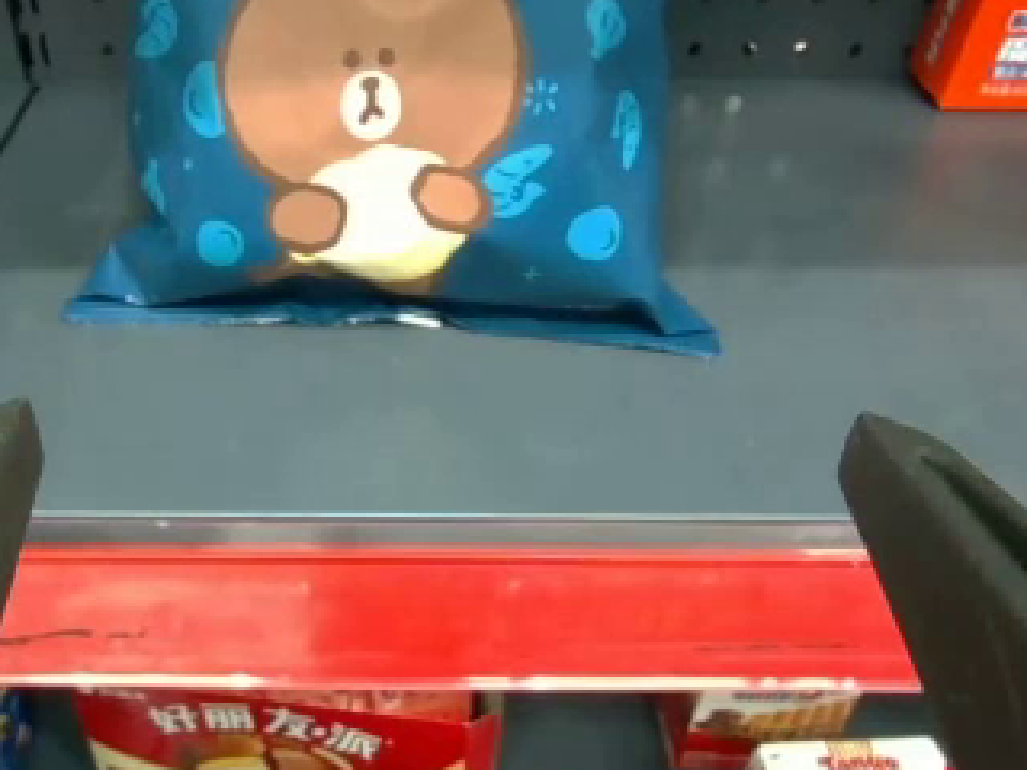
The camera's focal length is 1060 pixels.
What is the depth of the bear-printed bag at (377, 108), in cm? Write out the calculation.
Actual size ≈ 14.5 cm
Edge pixels: (135, 95), (664, 124)
Apparent size = √((664 - 135)² + (124 - 95)²) = 530 px
Depth = focal length · actual size / apparent size = 1060 · 14.5 / 530 = 29.0 cm
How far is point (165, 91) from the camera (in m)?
0.284
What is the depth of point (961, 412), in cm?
29.7
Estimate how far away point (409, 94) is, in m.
0.268
